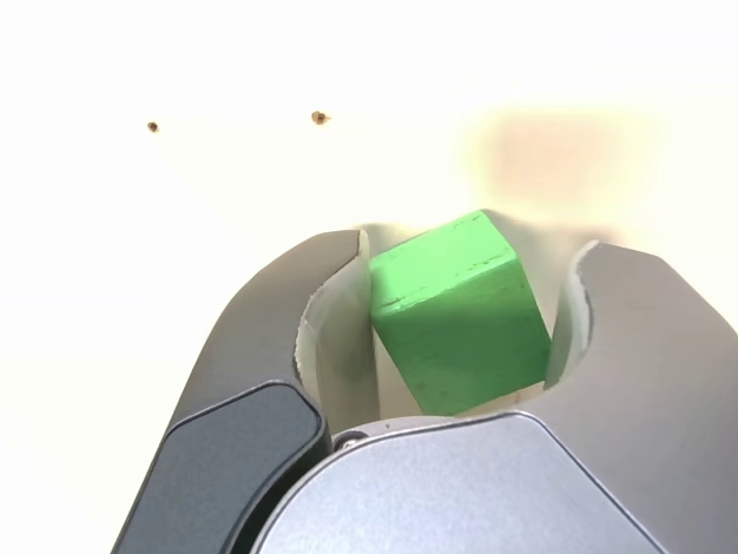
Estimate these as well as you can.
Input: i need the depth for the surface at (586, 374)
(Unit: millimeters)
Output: 66 mm
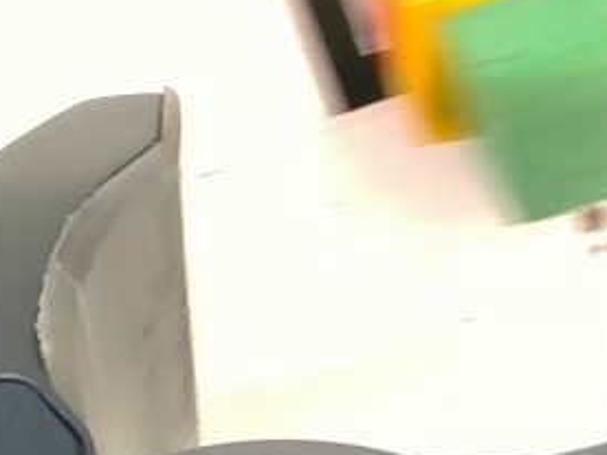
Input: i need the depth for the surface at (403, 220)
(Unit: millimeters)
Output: 343 mm
